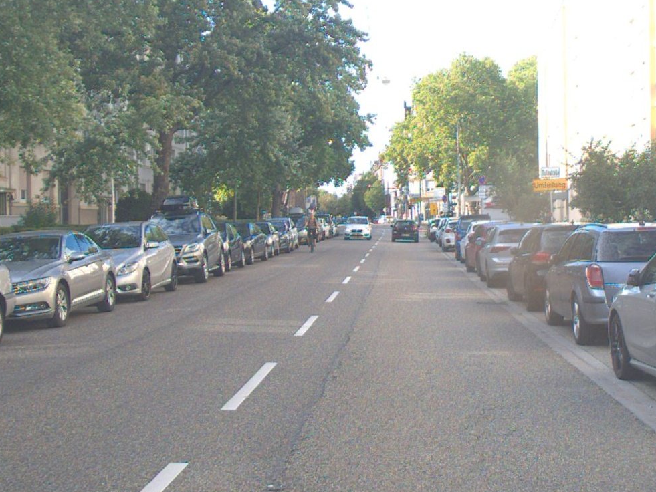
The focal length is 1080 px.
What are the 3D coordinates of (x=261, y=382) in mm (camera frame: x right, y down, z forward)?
(-617, 1215, 10199)

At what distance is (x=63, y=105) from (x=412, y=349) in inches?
531

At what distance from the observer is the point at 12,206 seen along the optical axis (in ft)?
172

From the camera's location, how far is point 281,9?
52257mm

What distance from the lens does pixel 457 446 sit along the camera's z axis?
738cm

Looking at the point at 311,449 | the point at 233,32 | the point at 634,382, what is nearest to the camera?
the point at 311,449

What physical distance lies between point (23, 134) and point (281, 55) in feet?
92.8

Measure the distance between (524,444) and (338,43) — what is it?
137 ft

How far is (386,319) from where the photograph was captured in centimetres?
1724

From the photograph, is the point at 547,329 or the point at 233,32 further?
the point at 233,32

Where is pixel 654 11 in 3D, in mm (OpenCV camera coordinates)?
(16006, -10986, 51695)

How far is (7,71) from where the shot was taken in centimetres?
2247

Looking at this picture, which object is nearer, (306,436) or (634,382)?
(306,436)

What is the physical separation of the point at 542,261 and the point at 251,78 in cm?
2887

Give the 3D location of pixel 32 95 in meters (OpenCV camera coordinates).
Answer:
(-6.14, -2.99, 22.96)

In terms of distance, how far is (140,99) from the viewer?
1669 inches

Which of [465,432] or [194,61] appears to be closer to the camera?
[465,432]

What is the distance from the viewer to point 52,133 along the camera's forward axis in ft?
75.3

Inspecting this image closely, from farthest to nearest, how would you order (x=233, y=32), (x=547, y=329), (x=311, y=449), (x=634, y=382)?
(x=233, y=32) → (x=547, y=329) → (x=634, y=382) → (x=311, y=449)

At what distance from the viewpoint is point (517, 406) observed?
29.5ft

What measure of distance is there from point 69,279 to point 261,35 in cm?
3576

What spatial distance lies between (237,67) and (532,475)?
130 feet

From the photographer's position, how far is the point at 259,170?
6823cm
